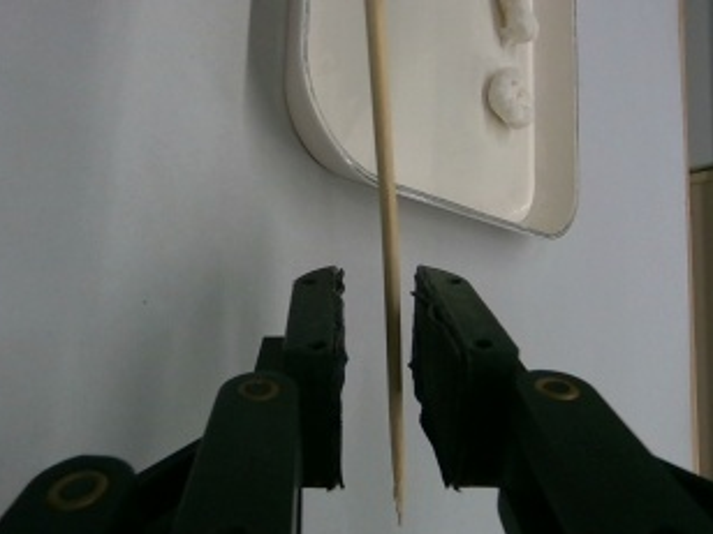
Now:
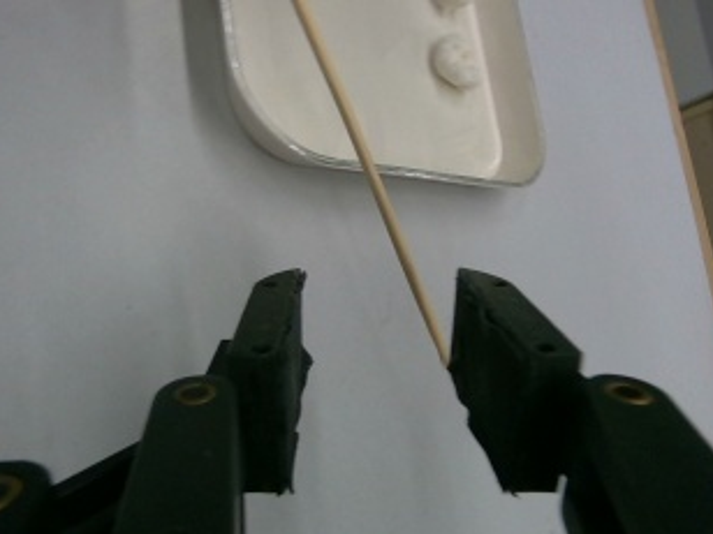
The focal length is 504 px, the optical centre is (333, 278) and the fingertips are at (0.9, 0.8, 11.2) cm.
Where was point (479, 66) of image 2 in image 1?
[530, 106]
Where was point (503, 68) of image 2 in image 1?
[549, 113]
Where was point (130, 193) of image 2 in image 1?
[167, 177]
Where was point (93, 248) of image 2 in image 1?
[120, 232]
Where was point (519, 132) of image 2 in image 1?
[554, 182]
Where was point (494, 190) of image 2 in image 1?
[521, 237]
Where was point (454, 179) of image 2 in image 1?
[487, 218]
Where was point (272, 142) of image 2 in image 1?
[324, 149]
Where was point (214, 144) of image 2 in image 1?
[260, 137]
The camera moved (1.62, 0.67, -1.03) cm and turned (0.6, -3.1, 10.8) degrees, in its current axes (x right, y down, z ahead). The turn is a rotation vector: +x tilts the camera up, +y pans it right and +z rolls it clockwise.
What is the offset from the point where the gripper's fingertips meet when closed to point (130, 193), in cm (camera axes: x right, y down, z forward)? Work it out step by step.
Match in image 1: (167, 177)
Lens distortion: small
Corrected for the turn = (167, 177) rotated by (-0.6, 3.1, -10.8) degrees = (182, 214)
Shift in x = 182 − 130 = 52 px
Pixels from centre = 182 − 333 = -151 px
Depth = (focal length × move right − pixels from centre × move ahead) / shift = (504 × 1.62 − (-151) × (-1.03)) / 52 = (816.48 − 155.53) / 52 = 660.95 / 52 = 12.7 cm
Right of the camera = (x − centre x) × depth / focal length = (130 − 333) × 12.7 / 504 = -5.1 cm
Down from the camera = (y − centre y) × depth / focal length = (193 − 278) × 12.7 / 504 = -2.1 cm
From the fingertips = (right, down, depth) − fingertips = (-5.1, -2.1, 12.7) − (0.9, 0.8, 11.2) = (-6.0, -2.9, 1.5) cm
Between the fingers? no
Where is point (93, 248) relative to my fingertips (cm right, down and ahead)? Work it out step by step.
Match in image 1: (120, 232)
Lens distortion: small
Corrected for the turn = (120, 232) rotated by (-0.6, 3.1, -10.8) degrees = (147, 276)
Shift in x = 147 − 93 = 54 px
Pixels from centre = 147 − 333 = -186 px
Depth = (focal length × move right − pixels from centre × move ahead) / shift = (504 × 1.62 − (-186) × (-1.03)) / 54 = (816.48 − 191.58) / 54 = 624.9 / 54 = 11.6 cm
Right of the camera = (x − centre x) × depth / focal length = (93 − 333) × 11.6 / 504 = -5.5 cm
Down from the camera = (y − centre y) × depth / focal length = (248 − 278) × 11.6 / 504 = -0.7 cm
From the fingertips = (right, down, depth) − fingertips = (-5.5, -0.7, 11.6) − (0.9, 0.8, 11.2) = (-6.4, -1.5, 0.4) cm
Between the fingers? no
